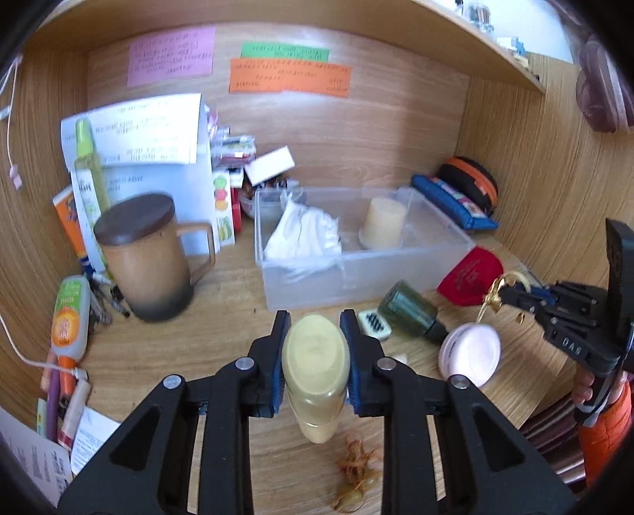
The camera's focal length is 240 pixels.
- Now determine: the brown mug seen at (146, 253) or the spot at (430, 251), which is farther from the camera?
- The spot at (430, 251).
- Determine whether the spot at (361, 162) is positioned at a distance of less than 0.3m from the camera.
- No.
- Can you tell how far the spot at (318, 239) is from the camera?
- 30.4cm.
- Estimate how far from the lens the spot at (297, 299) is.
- 24.8cm.
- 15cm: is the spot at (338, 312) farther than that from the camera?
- Yes.
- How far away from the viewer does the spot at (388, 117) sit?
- 42.0cm.
